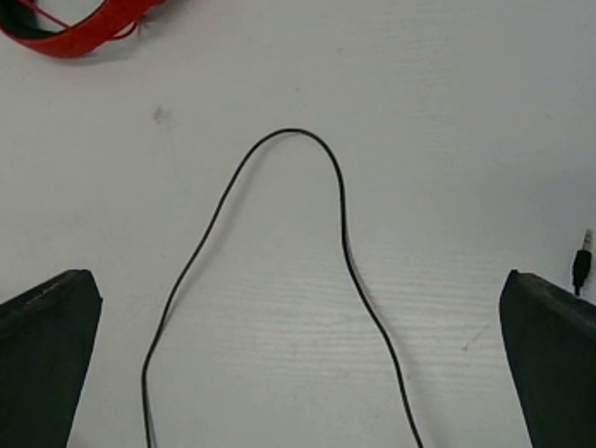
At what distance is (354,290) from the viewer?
412mm

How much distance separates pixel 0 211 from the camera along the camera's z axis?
0.531 m

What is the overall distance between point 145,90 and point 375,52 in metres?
0.179

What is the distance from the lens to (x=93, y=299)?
5.92 inches

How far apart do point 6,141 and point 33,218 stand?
0.261 ft

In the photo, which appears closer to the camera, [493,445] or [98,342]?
[493,445]

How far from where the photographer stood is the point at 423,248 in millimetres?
402

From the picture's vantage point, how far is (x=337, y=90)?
1.475 ft

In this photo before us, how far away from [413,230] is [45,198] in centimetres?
28.7

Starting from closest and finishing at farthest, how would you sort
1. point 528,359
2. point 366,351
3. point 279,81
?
point 528,359
point 366,351
point 279,81

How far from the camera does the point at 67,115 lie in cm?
53.2

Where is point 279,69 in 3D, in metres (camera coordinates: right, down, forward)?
(-0.013, -0.108, 0.470)

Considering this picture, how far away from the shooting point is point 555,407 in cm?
11.8

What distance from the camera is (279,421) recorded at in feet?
1.341

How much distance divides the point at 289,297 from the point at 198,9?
237 millimetres

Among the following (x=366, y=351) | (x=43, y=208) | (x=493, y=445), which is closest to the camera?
(x=493, y=445)

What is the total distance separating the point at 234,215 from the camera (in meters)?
0.454

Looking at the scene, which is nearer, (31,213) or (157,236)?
(157,236)

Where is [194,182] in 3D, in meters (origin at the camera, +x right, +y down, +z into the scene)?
(-0.072, -0.029, 0.472)

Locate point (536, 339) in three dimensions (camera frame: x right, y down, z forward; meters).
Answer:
(0.044, 0.021, 0.126)

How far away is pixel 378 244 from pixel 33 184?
283mm

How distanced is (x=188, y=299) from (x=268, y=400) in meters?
0.088

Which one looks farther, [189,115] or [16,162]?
[16,162]
